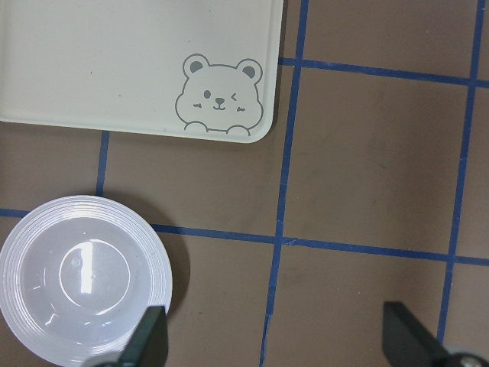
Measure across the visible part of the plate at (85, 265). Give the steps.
True size ≈ 22.5 cm
Opposite edges: (15, 334), (144, 220)
Size in the image = sqrt((144 - 15)^2 + (334 - 220)^2) = 172 px
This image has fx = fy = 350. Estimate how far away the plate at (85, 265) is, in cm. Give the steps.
Distance from the camera = focal length * true size / size in the image = 350 * 22.5 / 172 = 45.8 cm
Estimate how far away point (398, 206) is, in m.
0.482
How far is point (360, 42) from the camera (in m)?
0.473
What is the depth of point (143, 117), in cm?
47.0
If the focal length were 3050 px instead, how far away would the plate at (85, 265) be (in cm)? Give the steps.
Distance from the camera = focal length * true size / size in the image = 3050 * 22.5 / 172 = 399.0 cm
